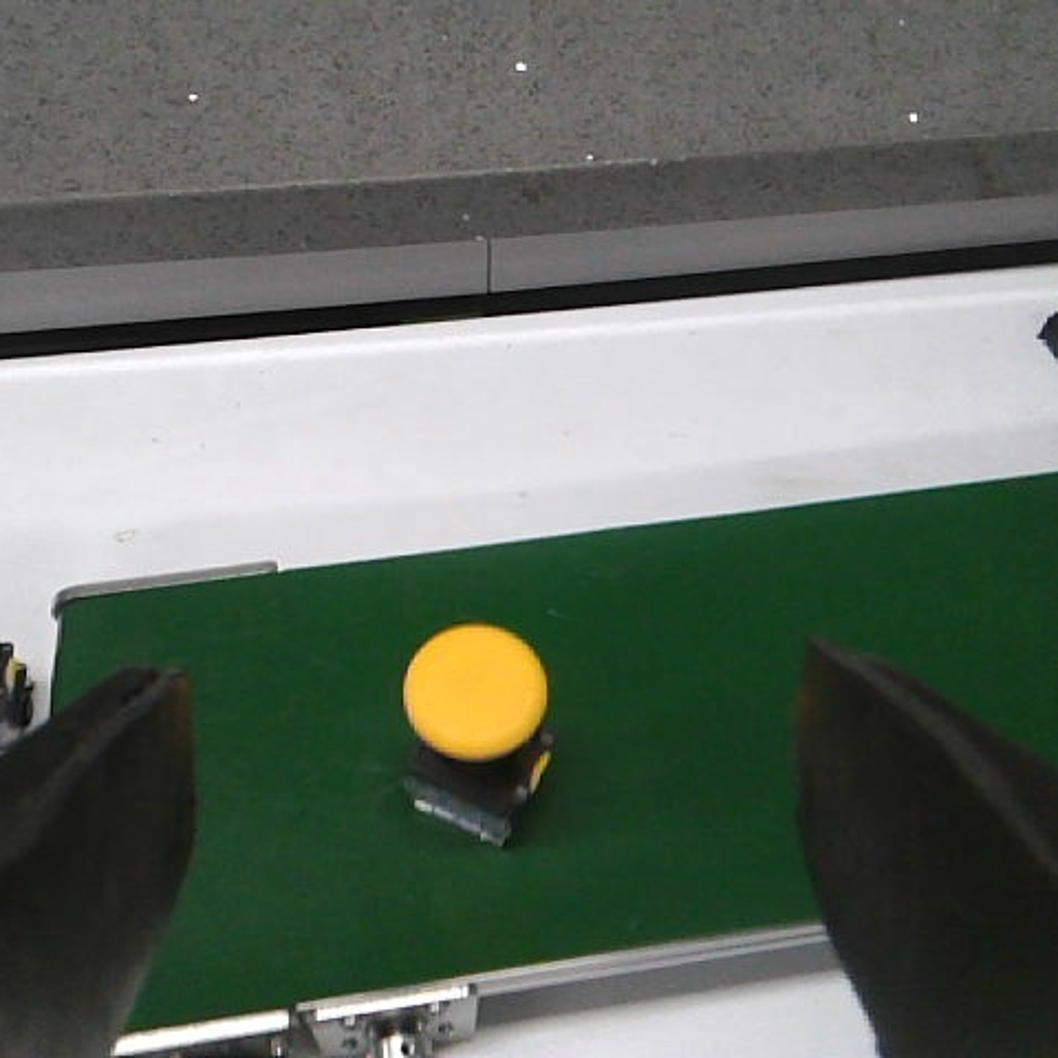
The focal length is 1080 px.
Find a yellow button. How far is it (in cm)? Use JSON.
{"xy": [474, 682], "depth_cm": 30.4}
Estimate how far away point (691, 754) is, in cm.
35.3
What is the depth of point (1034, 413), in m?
0.53
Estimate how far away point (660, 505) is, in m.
0.49
